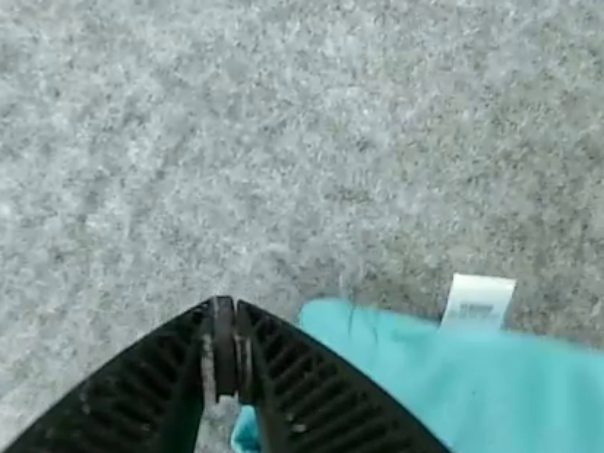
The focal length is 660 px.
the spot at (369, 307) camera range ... 16.9 cm
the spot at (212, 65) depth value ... 16.1 cm
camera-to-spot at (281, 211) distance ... 16.6 cm
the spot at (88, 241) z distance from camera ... 15.7 cm
